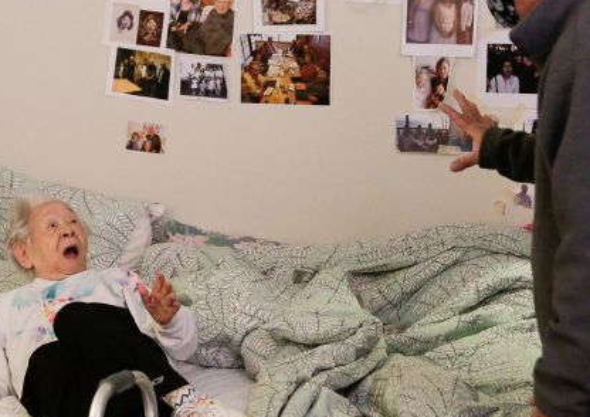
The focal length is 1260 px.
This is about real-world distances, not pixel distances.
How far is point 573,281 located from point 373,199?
6.52 ft

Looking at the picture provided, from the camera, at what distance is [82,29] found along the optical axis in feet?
12.4

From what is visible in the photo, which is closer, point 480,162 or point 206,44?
point 480,162

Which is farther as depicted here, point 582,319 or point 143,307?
point 143,307

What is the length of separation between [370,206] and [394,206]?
0.23ft

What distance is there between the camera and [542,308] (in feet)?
6.06

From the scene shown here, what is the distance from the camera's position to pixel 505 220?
142 inches

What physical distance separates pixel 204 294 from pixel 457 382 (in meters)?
0.71

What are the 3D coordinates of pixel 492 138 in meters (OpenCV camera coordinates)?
(0.34, -0.12, 2.24)

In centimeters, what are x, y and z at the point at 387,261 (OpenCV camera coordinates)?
(24, 14, 328)

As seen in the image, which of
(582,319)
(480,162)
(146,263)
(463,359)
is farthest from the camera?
(146,263)

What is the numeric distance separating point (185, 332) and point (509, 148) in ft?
3.20

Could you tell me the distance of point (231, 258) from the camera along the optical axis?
3381 mm

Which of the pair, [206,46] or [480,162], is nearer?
[480,162]

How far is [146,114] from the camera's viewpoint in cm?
376

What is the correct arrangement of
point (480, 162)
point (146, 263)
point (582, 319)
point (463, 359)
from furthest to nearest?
point (146, 263), point (463, 359), point (480, 162), point (582, 319)

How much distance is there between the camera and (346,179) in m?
3.67

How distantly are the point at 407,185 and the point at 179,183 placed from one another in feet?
2.23

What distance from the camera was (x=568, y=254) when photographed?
5.58ft

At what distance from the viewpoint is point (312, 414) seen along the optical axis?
8.12ft

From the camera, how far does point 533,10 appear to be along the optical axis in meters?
1.85

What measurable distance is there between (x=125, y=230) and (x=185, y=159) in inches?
11.9

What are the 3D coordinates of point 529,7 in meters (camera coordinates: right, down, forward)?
(0.35, -0.30, 1.89)
